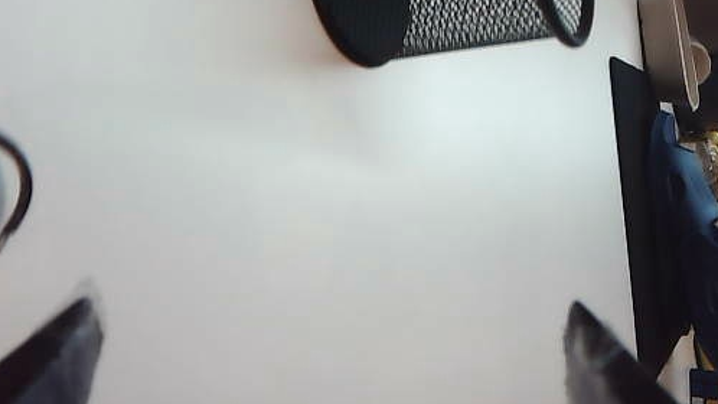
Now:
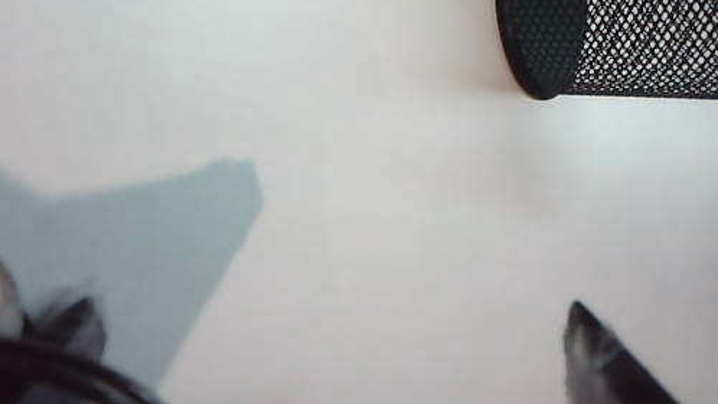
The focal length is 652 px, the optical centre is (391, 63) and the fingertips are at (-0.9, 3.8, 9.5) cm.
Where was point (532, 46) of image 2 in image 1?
[354, 23]
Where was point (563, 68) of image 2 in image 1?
[389, 38]
